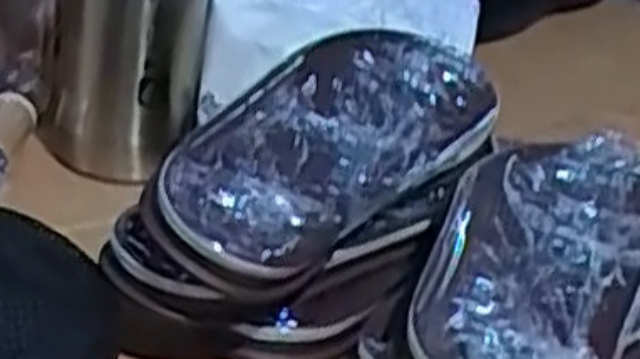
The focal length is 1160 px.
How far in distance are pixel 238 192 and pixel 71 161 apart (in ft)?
0.658

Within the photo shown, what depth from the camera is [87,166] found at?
653 millimetres

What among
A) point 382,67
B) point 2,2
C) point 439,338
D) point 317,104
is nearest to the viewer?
point 439,338

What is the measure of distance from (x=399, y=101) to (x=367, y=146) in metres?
0.076

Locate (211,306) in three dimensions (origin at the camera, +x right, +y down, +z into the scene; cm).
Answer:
(-4.4, 5.2, 47.8)

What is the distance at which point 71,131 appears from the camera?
2.147 ft

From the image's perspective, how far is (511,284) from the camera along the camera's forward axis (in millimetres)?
473

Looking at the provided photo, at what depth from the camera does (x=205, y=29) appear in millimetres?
659

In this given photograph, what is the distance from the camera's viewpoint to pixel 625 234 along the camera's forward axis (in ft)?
1.792

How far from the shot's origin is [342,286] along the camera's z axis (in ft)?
1.677

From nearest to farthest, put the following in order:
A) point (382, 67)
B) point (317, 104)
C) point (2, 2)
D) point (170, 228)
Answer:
point (170, 228) → point (317, 104) → point (382, 67) → point (2, 2)

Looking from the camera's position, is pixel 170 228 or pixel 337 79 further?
pixel 337 79

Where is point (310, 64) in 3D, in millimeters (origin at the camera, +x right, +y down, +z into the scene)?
(-5, -60, 606)

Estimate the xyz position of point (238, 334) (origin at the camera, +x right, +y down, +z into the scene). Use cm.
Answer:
(-3.5, 6.6, 49.9)

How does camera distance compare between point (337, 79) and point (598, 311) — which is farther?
point (337, 79)

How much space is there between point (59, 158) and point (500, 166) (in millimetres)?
248

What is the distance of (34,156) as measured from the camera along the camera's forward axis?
0.670 meters

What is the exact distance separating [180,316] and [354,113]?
0.156 m

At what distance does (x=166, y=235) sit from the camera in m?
0.468

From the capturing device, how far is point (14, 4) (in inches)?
28.57

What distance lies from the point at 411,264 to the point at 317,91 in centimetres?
9.9

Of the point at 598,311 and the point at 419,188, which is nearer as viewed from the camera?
the point at 598,311
